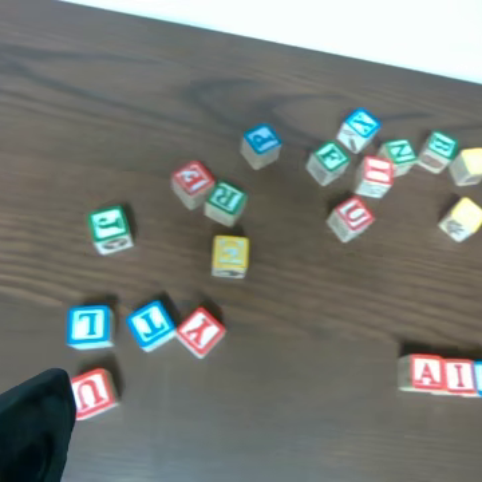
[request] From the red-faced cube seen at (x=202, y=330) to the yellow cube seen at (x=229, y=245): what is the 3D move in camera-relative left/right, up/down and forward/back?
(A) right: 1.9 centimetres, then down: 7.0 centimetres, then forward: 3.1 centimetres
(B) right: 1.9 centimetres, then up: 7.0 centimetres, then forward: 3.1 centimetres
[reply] (B)
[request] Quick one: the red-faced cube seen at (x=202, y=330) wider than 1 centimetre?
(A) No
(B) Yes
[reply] (B)
